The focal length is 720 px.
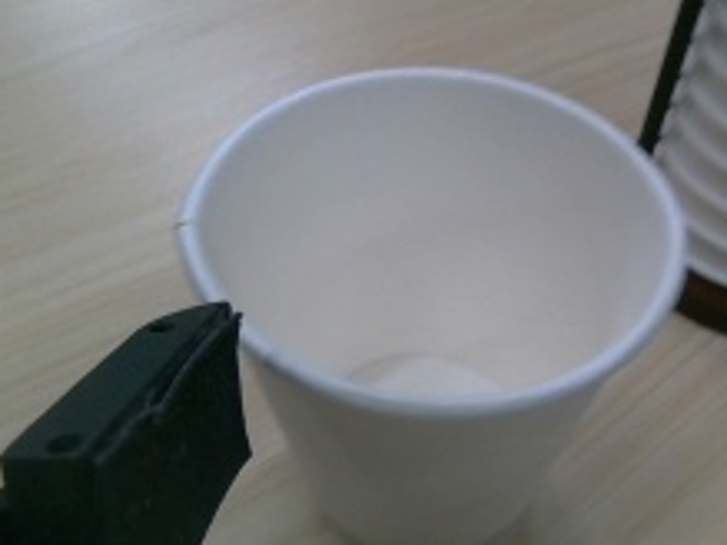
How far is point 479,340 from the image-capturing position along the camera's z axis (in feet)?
0.642

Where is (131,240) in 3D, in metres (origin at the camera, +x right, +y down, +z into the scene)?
(-0.078, -0.011, 0.257)

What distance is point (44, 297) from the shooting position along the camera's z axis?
239mm

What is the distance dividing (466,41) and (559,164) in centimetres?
21.9

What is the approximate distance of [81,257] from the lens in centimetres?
25.1

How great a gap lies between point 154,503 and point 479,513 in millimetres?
92

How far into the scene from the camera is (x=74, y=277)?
0.803 feet

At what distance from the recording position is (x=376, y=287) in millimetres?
187

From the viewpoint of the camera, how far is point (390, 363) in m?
0.205

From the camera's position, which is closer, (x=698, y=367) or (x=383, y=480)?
(x=383, y=480)

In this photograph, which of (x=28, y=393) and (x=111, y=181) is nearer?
(x=28, y=393)

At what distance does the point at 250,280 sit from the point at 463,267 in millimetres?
59

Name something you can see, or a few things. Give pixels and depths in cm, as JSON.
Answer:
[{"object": "cup", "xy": [429, 314], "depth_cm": 19.5}]

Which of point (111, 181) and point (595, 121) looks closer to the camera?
point (595, 121)

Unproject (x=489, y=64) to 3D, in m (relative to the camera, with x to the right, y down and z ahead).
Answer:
(0.060, -0.098, 0.339)

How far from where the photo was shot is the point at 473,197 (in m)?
0.170

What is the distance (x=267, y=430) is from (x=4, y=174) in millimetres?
151

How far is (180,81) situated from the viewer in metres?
0.325
